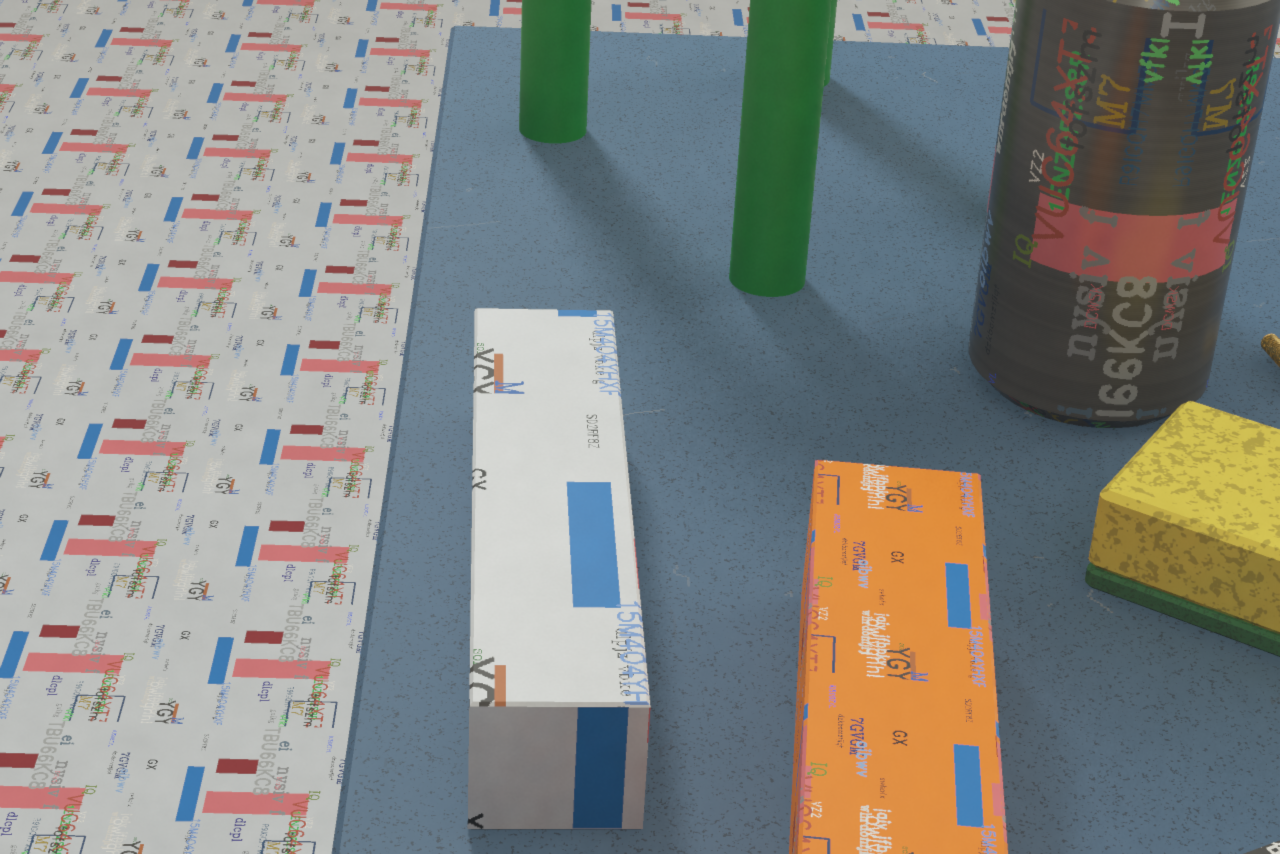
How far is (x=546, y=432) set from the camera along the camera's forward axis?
609 millimetres

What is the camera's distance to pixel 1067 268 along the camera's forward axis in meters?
0.67

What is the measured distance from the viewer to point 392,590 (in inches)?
23.92

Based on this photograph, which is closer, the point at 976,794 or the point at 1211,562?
the point at 976,794

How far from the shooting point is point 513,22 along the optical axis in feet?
11.03

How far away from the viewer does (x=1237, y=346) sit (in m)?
0.75

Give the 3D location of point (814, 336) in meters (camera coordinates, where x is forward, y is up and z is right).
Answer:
(0.739, 0.029, 0.055)

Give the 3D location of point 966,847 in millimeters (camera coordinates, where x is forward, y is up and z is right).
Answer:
(466, -84, 65)

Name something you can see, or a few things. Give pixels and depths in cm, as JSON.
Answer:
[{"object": "box", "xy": [553, 581], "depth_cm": 55.1}]

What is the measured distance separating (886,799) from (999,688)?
4.49 inches

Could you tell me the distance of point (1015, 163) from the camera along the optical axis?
672 mm

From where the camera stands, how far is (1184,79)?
2.082 ft

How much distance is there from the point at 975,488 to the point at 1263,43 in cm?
16.1

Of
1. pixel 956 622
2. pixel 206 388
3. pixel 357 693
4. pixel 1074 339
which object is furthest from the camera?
pixel 206 388

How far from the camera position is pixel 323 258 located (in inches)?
105.84

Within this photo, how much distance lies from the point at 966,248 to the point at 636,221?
0.11 meters

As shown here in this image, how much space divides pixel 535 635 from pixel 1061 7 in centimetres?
24.0

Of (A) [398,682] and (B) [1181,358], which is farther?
(B) [1181,358]
